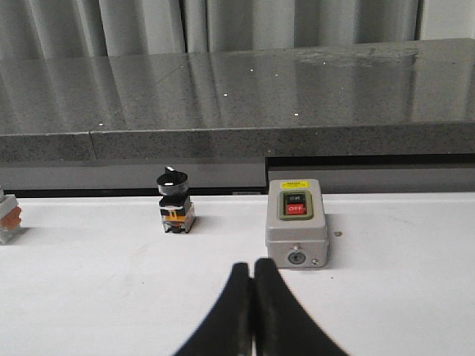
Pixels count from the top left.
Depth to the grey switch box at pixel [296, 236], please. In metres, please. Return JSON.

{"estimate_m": 0.38}

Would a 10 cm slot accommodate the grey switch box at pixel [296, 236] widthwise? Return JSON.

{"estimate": true}

